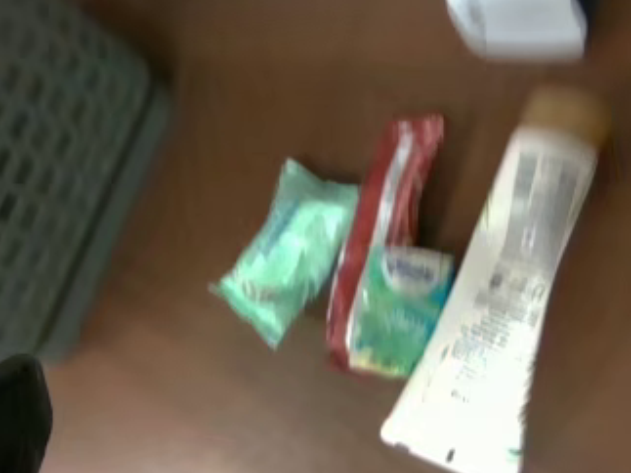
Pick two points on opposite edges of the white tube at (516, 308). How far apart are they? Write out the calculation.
Physical size ≈ 22.0 cm
Endpoints: (446, 468), (603, 114)
Size in pixels = sqrt((603 - 446)^2 + (468 - 114)^2) = 387 px
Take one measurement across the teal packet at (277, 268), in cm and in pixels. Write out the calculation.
Physical size ≈ 11.3 cm
Endpoints: (248, 319), (329, 183)
Size in pixels = sqrt((329 - 248)^2 + (319 - 183)^2) = 158 px
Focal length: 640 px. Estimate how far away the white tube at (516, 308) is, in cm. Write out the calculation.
Depth = focal length * physical size / size in pixels = 640 * 22.0 / 387 = 36.4 cm
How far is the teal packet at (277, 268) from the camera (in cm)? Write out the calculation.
Depth = focal length * physical size / size in pixels = 640 * 11.3 / 158 = 45.8 cm
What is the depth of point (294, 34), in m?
0.611
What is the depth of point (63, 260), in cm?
62.8
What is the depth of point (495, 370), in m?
0.332
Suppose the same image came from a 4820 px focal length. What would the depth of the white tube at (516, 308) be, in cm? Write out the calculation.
Depth = focal length * physical size / size in pixels = 4820 * 22.0 / 387 = 274.0 cm
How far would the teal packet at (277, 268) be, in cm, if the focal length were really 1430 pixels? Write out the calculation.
Depth = focal length * physical size / size in pixels = 1430 * 11.3 / 158 = 102.3 cm
